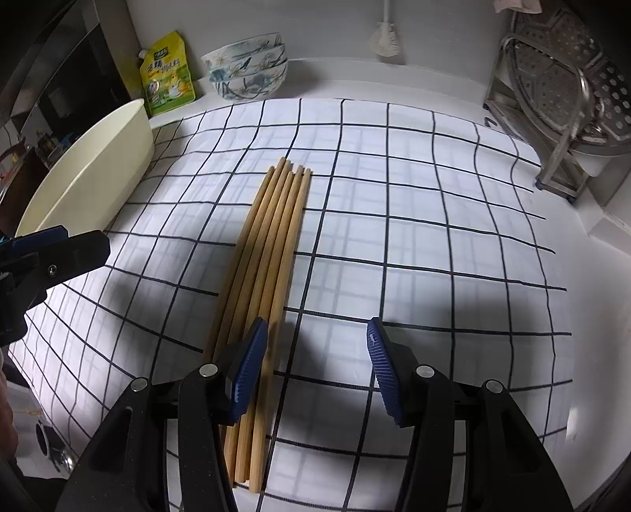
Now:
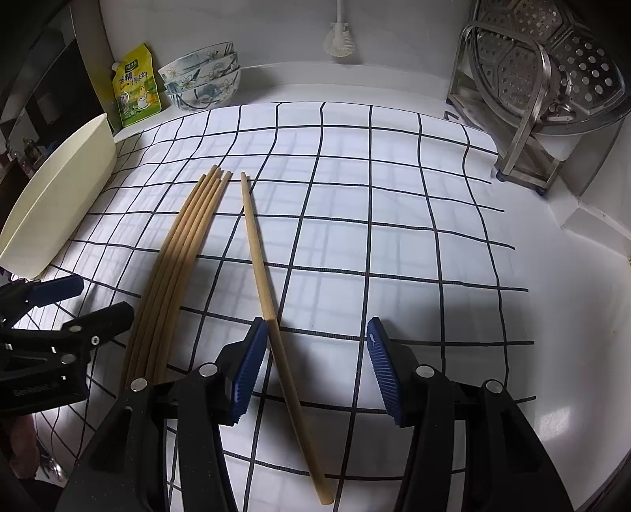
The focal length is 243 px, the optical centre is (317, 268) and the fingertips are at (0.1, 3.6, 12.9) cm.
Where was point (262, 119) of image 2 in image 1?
[327, 114]
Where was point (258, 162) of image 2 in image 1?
[327, 157]
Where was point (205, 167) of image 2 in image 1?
[270, 158]
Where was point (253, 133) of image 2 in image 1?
[317, 127]
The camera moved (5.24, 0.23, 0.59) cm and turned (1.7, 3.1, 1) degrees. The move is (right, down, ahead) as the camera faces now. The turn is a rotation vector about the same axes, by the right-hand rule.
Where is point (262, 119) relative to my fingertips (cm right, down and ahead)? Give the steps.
Match in image 1: (327, 114)
Lens distortion: too large to triangulate
Estimated depth ≈ 21.6 cm
Right of the camera ≈ -5.8 cm
Down from the camera ≈ -15.8 cm
From the fingertips = (right, down, depth) - fingertips = (-5.8, -15.8, 21.6) - (0.1, 3.6, 12.9) = (-5.9, -19.4, 8.7) cm
If I closed now, would that point be between the fingertips? no
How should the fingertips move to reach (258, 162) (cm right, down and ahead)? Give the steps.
Match in image 1: (327, 157)
Lens distortion: too large to triangulate
Estimated depth ≈ 20.4 cm
Right of the camera ≈ -5.4 cm
Down from the camera ≈ -9.8 cm
From the fingertips = (right, down, depth) - fingertips = (-5.4, -9.8, 20.4) - (0.1, 3.6, 12.9) = (-5.5, -13.4, 7.5) cm
If I closed now, would that point be between the fingertips? no
